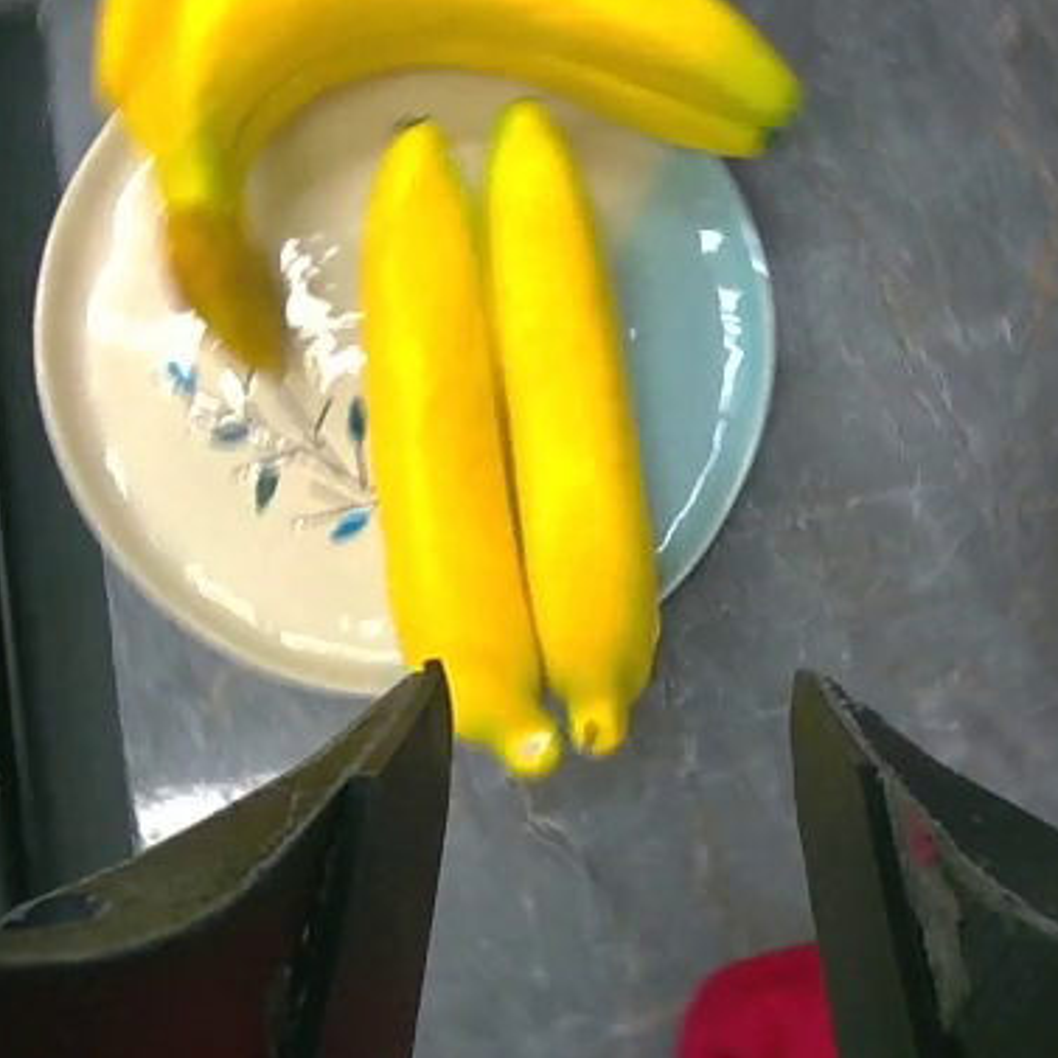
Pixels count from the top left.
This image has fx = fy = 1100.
How long is the yellow fruit located at column 573, row 442 physically?
About 0.167 meters.
The yellow fruit located at column 573, row 442 width?
I'd say 0.033 meters.
